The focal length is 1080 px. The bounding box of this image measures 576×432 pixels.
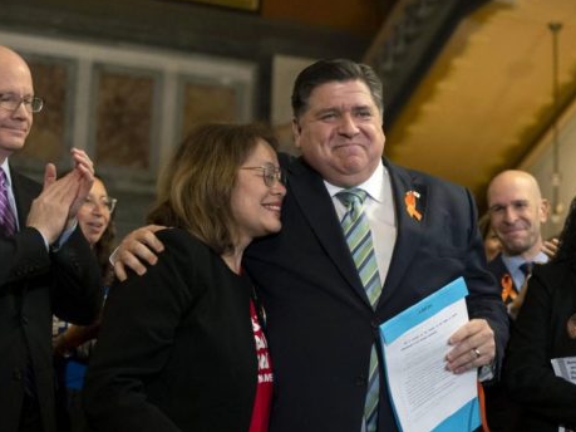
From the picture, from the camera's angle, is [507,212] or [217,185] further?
[507,212]

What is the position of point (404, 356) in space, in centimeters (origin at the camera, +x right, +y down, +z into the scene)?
(24, 29, 218)

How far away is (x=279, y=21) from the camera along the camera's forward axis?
11237 mm

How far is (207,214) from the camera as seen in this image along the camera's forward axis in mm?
2241

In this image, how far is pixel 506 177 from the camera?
422cm

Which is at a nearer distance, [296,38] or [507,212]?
[507,212]

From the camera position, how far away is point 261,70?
11.1 metres

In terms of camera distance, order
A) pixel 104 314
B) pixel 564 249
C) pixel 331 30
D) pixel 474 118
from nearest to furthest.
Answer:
pixel 104 314
pixel 564 249
pixel 474 118
pixel 331 30

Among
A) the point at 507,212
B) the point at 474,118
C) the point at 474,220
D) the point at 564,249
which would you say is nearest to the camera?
the point at 474,220

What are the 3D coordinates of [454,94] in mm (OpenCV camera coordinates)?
(1458, -1058, 9345)

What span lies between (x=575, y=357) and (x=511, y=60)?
6.61 m

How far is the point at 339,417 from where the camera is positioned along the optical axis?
2129 mm

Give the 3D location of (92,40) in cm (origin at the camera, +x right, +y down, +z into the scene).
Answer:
(-192, -172, 1076)

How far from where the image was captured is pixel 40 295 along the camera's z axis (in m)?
2.51

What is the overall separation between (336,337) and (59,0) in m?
9.06

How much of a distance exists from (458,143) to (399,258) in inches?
306

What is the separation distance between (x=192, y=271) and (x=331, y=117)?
0.51m

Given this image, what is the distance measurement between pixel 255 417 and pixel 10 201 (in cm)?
84

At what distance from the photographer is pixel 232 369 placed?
2.08m

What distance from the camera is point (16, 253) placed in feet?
7.48

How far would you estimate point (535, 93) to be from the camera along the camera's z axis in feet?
31.0

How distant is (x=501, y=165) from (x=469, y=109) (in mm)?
873

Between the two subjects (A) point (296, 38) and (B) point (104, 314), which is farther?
(A) point (296, 38)
